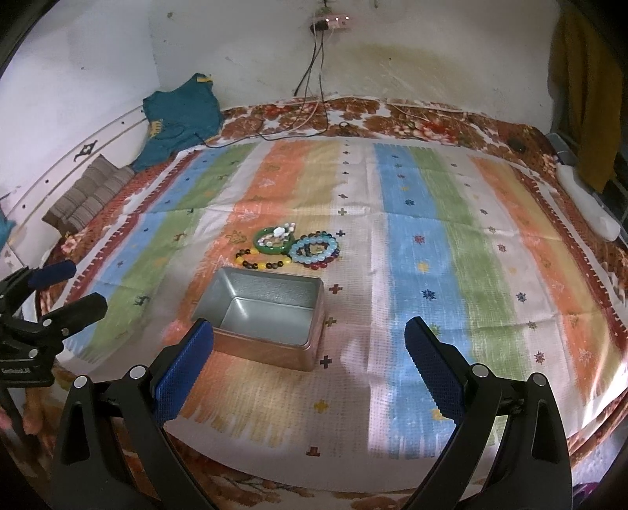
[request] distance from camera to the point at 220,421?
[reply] 203 millimetres
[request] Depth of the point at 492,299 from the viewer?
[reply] 305 millimetres
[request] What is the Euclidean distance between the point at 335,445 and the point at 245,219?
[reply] 419 millimetres
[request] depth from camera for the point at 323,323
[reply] 311 millimetres
